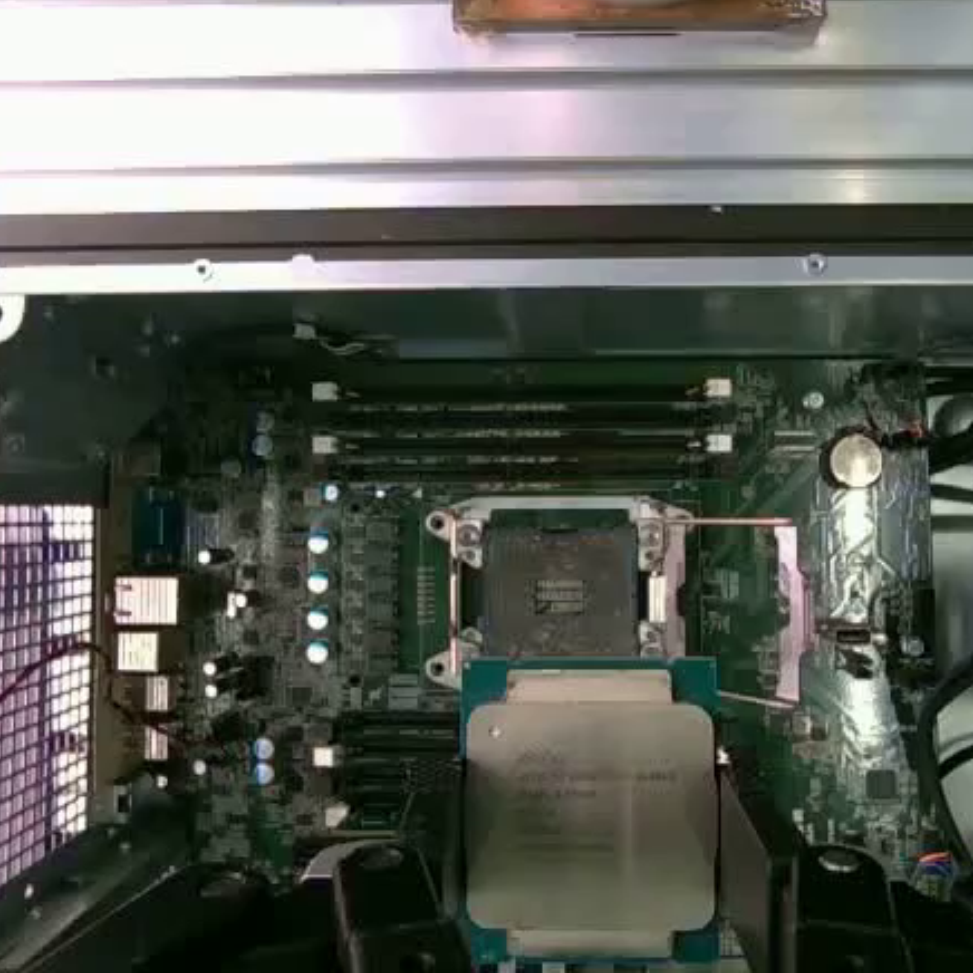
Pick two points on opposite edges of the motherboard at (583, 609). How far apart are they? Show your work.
Real span ≈ 28.4 cm
Opposite edges: (180, 611), (932, 609)
Span in pixels = √((932 − 180)² + (611 − 609)²) = 752 px
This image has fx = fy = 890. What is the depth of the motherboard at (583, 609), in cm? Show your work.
Depth = focal length × real span ÷ span in pixels = 890 × 28.4 ÷ 752 = 33.6 cm
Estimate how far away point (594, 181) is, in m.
0.369
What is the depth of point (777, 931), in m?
0.111
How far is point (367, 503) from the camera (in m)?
0.345
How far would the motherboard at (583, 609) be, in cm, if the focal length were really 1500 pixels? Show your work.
Depth = focal length × real span ÷ span in pixels = 1500 × 28.4 ÷ 752 = 56.6 cm
